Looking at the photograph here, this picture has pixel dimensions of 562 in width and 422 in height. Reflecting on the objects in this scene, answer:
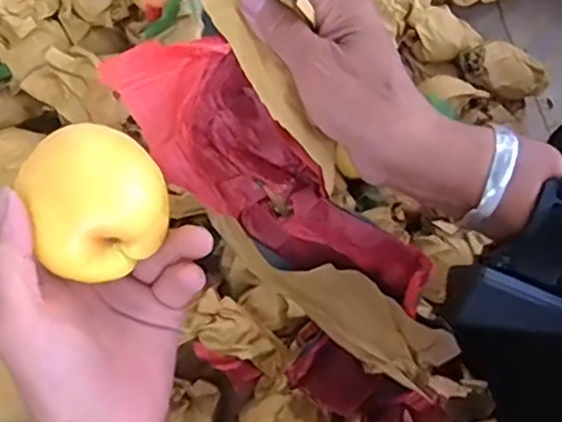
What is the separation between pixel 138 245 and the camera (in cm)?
30.5

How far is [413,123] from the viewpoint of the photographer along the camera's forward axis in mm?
295

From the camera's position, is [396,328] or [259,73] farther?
[396,328]

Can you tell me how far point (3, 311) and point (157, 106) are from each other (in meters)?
0.118

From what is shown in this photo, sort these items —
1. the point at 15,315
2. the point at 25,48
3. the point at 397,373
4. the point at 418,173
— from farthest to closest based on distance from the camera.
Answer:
the point at 25,48, the point at 397,373, the point at 418,173, the point at 15,315

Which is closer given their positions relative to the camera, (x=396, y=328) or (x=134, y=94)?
(x=134, y=94)

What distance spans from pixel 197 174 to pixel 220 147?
19 millimetres

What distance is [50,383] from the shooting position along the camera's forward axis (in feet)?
0.909

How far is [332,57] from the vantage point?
0.985 ft

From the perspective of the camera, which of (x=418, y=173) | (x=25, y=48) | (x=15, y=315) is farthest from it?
(x=25, y=48)

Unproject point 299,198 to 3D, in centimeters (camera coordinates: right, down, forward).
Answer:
(1.0, -0.7, 34.7)

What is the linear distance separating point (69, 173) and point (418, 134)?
6.17 inches

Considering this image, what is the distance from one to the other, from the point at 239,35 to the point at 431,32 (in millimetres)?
514

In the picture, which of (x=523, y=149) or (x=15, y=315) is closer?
(x=15, y=315)

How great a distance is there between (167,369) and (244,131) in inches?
5.07

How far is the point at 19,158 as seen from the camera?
75.1cm

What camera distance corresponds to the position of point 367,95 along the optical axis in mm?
296

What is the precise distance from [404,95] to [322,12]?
0.058m

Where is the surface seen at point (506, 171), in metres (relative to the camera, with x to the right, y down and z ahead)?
(0.106, -0.019, 0.304)

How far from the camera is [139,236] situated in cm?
30.4

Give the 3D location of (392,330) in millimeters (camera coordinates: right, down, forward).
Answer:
(64, 68, 373)

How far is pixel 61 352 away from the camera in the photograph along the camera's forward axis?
27.9cm

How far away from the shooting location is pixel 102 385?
0.290 metres
